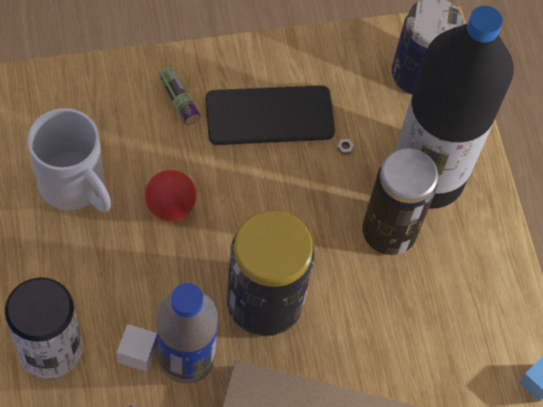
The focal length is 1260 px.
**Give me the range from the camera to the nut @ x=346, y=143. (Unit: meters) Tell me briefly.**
Roughly 1.45 m.

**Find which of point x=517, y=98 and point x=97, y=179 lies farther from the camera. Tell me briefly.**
Point x=517, y=98 is further away.

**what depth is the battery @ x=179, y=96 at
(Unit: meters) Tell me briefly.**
1.44 m or so.

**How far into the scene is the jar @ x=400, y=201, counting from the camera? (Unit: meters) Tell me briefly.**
It's roughly 1.27 m from the lens.

